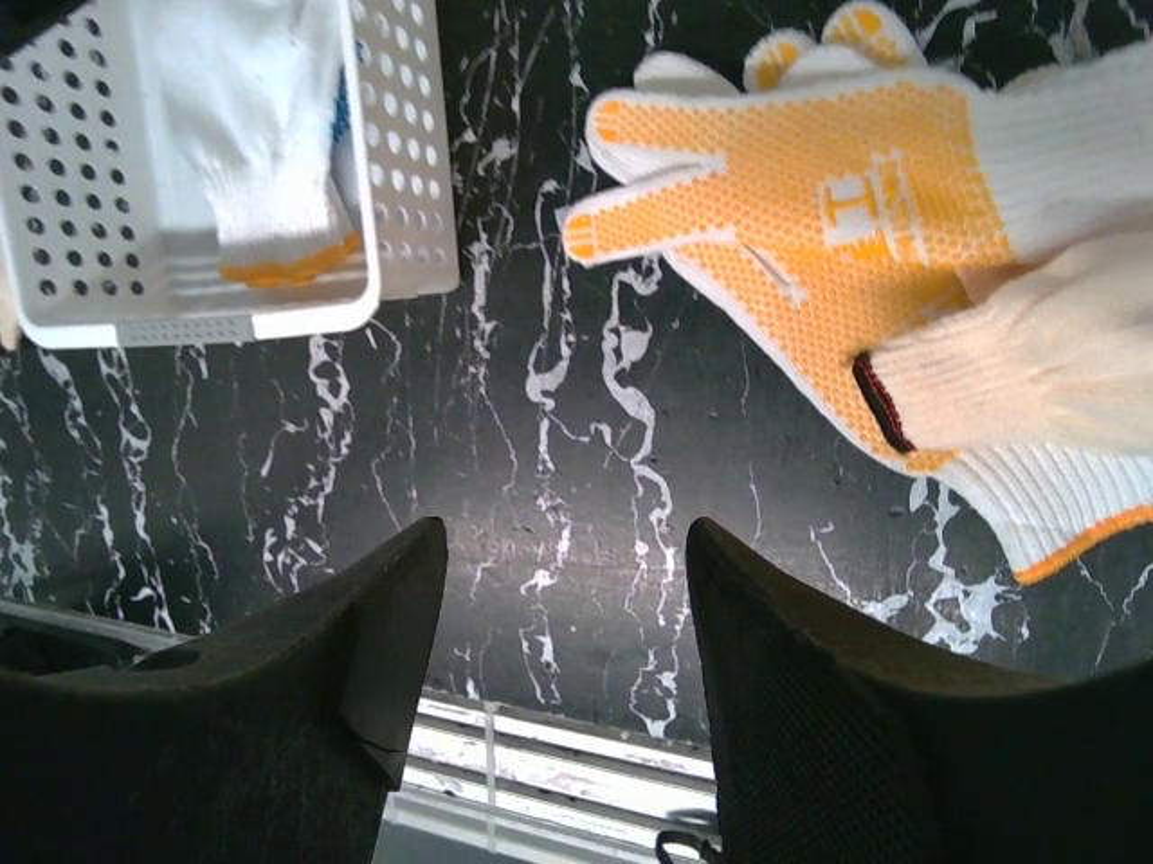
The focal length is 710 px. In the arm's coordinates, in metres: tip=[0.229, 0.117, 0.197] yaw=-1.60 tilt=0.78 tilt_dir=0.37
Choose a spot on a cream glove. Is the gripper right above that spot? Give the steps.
Cream glove: pixel (1027, 369)
Spot straight below the gripper: (718, 422)
Offset right in the picture ~ 0.108 m
Offset up in the picture ~ 0.029 m
Picture right, in the arm's axes = (cos(yaw), sin(yaw)) = (cos(-1.60), sin(-1.60)) = (-0.029, -1.000)
Picture up, in the arm's axes = (-sin(yaw), cos(yaw)) = (1.000, -0.029)
Move = offset right * picture right + offset up * picture up = 0.108 * (-0.029, -1.000) + 0.029 * (1.000, -0.029) = (0.026, -0.109) m
Goal = tip + move = (0.229, 0.117) + (0.026, -0.109) = (0.255, 0.008) m
Distance to move = sqrt(0.026**2 + (-0.109)**2) = 0.112 m
Lined up (within 0.02 m)? 0.112 >= 0.02, so no
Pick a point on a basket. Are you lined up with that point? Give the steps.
Basket: pixel (406, 198)
Spot straight below the gripper: (718, 422)
Offset right in the picture ~ -0.123 m
Offset up in the picture ~ 0.095 m
Picture right, in the arm's axes = (cos(yaw), sin(yaw)) = (cos(-1.60), sin(-1.60)) = (-0.029, -1.000)
Picture up, in the arm's axes = (-sin(yaw), cos(yaw)) = (1.000, -0.029)
Move = offset right * picture right + offset up * picture up = -0.123 * (-0.029, -1.000) + 0.095 * (1.000, -0.029) = (0.099, 0.120) m
Goal = tip + move = (0.229, 0.117) + (0.099, 0.120) = (0.328, 0.237) m
Distance to move = sqrt(0.099**2 + 0.120**2) = 0.156 m
Lined up (within 0.02 m)? 0.156 >= 0.02, so no
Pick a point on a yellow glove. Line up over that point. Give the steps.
Yellow glove: pixel (811, 198)
Spot straight below the gripper: (718, 422)
Offset right in the picture ~ 0.036 m
Offset up in the picture ~ 0.091 m
Picture right, in the arm's axes = (cos(yaw), sin(yaw)) = (cos(-1.60), sin(-1.60)) = (-0.029, -1.000)
Picture up, in the arm's axes = (-sin(yaw), cos(yaw)) = (1.000, -0.029)
Move = offset right * picture right + offset up * picture up = 0.036 * (-0.029, -1.000) + 0.091 * (1.000, -0.029) = (0.090, -0.039) m
Goal = tip + move = (0.229, 0.117) + (0.090, -0.039) = (0.319, 0.078) m
Distance to move = sqrt(0.090**2 + (-0.039)**2) = 0.098 m
Already lined up (within 0.02 m)? 0.098 >= 0.02, so no
